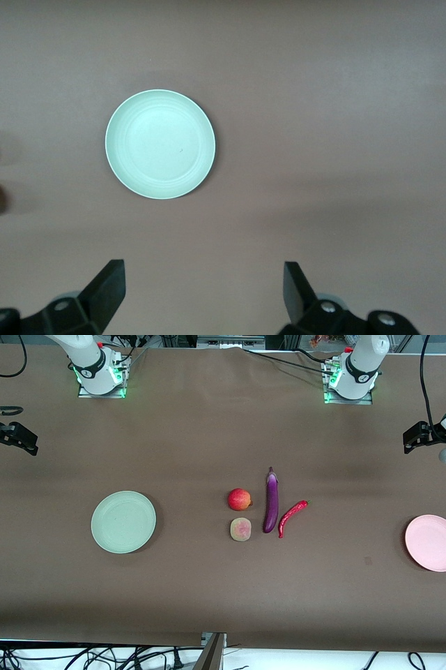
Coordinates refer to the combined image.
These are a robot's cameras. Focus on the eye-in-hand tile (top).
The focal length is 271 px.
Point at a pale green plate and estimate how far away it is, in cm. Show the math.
Position in the image: (161, 144)
Opposite edges: (105, 144), (215, 144)
Apparent size = 215 - 105 = 110 px
Real size ~ 22.7 cm
Distance from the camera = focal length * real size / apparent size = 271 * 22.7 / 110 = 55.9 cm
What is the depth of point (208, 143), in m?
0.571
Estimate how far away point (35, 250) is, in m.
0.614
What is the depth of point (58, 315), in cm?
10.0
